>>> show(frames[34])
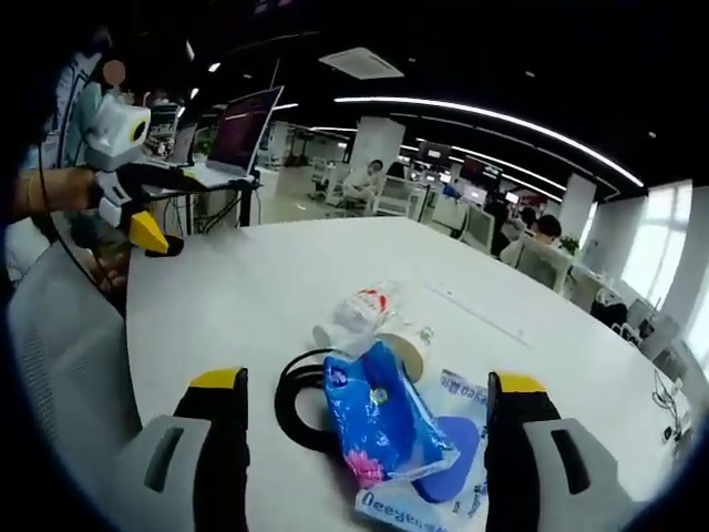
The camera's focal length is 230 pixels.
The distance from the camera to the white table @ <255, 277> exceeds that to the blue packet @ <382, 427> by 229mm.
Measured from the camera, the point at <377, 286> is 365mm away.
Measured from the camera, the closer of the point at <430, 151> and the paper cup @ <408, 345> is the paper cup @ <408, 345>.
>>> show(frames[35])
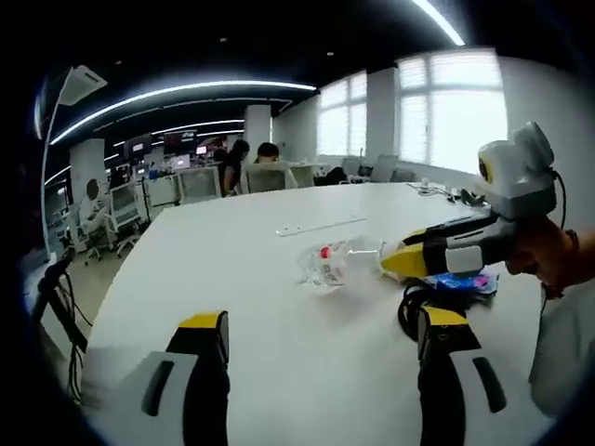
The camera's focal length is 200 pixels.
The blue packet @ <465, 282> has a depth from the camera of 229mm.
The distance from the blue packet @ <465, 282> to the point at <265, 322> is 296mm.
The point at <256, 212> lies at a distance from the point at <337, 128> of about 3872mm.
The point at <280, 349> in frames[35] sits 194mm from the camera.
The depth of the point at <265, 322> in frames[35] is 232mm.
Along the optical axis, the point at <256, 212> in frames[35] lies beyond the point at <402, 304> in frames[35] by 435mm.
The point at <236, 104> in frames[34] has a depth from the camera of 515mm.
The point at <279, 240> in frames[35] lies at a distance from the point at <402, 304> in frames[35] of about 320mm.
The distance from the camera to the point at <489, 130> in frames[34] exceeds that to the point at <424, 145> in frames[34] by 648mm.
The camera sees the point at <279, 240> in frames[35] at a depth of 473mm.
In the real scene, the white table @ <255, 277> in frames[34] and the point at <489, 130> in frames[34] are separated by 5591mm, point to point.
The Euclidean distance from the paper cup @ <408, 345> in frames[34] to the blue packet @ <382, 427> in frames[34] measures 99mm.
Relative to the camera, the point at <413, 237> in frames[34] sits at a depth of 886mm.
